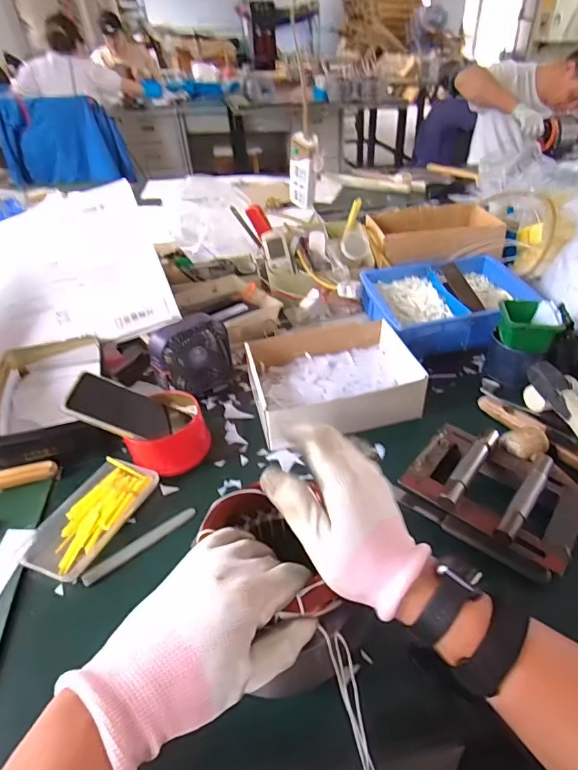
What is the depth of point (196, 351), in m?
0.68
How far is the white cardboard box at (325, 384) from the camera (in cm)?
69.3
